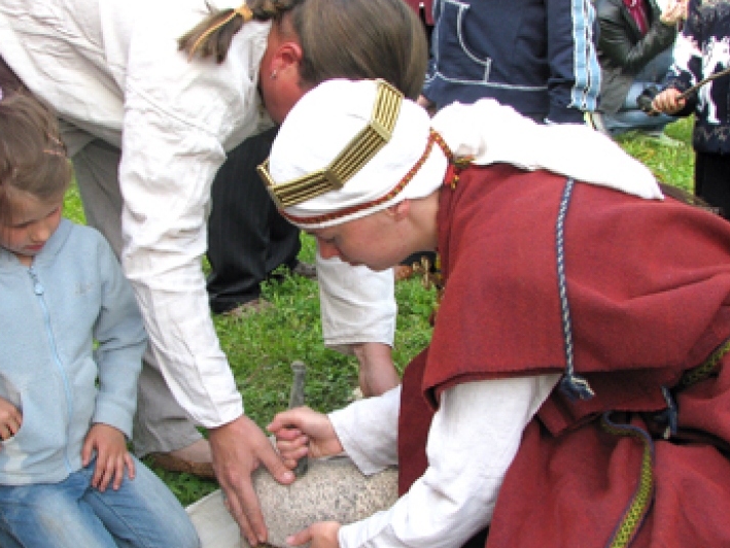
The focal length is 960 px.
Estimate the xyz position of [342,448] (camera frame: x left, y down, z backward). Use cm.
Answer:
(6, 45, -245)

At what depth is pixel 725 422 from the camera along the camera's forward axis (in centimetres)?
171

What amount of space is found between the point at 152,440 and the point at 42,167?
1.14 meters

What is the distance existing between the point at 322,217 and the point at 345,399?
1742mm

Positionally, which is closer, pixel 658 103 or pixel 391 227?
pixel 391 227

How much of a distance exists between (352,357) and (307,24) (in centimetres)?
188

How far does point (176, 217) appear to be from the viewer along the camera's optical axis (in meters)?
2.25

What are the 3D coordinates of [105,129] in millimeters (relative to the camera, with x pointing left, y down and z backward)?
(695, -387, -2547)

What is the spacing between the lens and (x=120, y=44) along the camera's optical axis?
2.26 metres

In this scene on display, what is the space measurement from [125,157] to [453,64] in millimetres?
2474

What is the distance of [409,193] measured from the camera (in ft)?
6.26

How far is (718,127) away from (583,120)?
1.78 feet

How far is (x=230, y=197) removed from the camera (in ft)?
14.3

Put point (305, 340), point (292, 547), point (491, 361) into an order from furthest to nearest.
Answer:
1. point (305, 340)
2. point (292, 547)
3. point (491, 361)

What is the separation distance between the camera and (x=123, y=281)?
279 centimetres

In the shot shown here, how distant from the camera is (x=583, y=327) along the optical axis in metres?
1.69

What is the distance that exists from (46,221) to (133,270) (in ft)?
1.23

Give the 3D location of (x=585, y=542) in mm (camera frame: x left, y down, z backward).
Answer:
(-385, 470, -1685)

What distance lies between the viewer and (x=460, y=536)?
194 centimetres

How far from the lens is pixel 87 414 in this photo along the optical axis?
2.66 m

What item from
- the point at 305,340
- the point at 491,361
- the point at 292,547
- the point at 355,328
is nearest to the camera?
the point at 491,361

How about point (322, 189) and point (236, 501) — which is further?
point (236, 501)

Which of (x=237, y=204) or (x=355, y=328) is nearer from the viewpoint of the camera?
(x=355, y=328)
